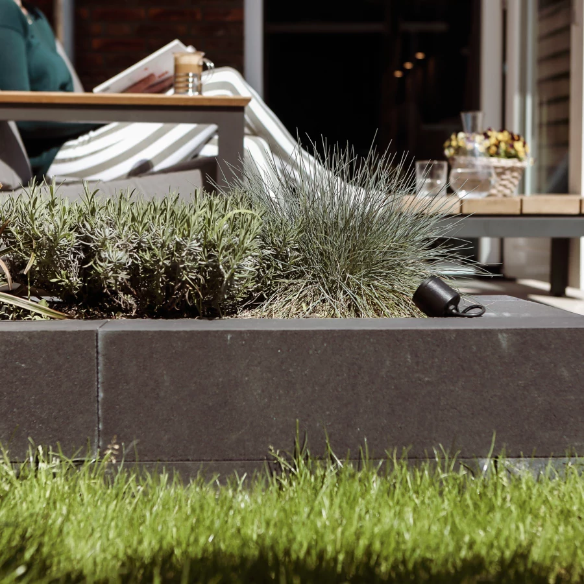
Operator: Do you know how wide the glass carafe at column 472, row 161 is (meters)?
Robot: 0.111 m
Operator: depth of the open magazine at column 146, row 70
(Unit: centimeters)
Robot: 295.2 cm
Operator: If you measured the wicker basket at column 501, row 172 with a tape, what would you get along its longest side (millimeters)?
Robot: 212 mm
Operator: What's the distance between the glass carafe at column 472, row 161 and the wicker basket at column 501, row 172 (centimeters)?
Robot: 14.6 cm
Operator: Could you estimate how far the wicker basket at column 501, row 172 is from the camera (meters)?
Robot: 3.411 m
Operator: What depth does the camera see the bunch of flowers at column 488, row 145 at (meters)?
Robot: 3.444 m
